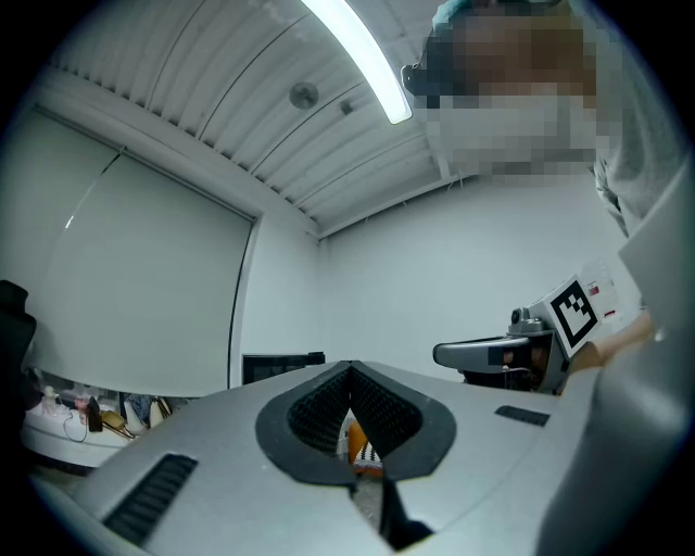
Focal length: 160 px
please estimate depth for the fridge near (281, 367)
0.66 m
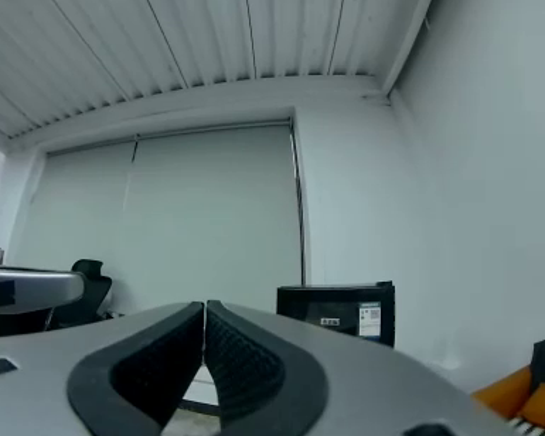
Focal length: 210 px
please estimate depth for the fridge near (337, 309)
0.68 m
